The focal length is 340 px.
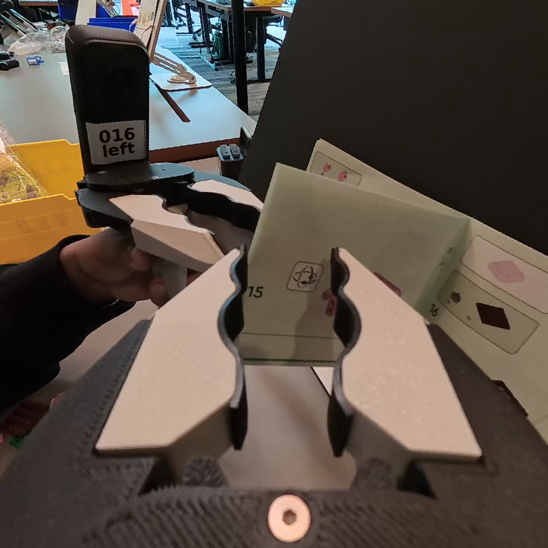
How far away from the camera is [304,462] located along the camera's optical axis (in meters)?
0.316

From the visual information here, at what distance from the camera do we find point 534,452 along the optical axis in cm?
5.9

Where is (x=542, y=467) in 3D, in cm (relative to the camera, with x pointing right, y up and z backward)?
(4.7, -3.4, -5.7)

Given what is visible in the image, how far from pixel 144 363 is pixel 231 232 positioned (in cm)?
15.0

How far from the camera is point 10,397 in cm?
33.9

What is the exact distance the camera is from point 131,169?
0.839 feet

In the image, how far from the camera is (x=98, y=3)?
6.405 ft

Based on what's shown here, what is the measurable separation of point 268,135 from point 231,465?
0.315 meters

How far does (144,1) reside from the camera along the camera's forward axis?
115.7cm

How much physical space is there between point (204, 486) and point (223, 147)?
0.743 meters

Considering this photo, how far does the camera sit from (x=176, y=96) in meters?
1.112

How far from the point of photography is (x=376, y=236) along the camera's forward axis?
0.551ft

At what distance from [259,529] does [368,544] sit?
1.5 centimetres

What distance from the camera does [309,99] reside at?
0.963 ft

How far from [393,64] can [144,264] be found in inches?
8.49

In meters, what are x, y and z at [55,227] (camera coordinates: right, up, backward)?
(-0.311, 0.067, -0.512)

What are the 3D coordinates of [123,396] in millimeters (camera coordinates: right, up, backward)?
(-31, -26, -73)
